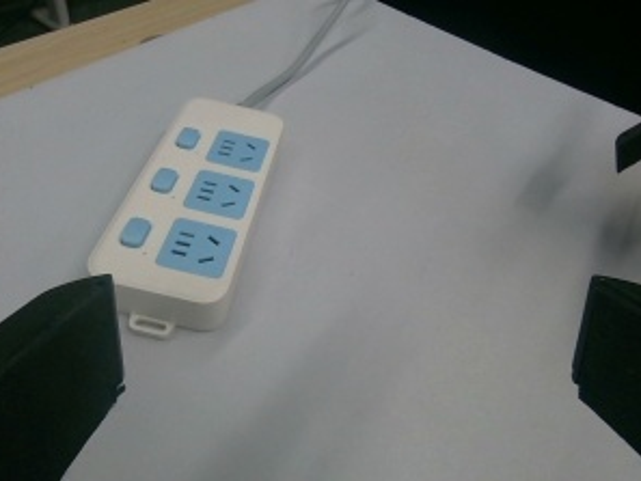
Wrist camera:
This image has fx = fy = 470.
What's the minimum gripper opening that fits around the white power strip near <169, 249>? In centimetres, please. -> 7.1 centimetres
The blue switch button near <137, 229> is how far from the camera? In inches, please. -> 9.5 inches
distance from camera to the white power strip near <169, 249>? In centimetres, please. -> 23.8 centimetres
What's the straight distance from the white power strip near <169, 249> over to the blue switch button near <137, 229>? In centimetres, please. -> 2.1 centimetres
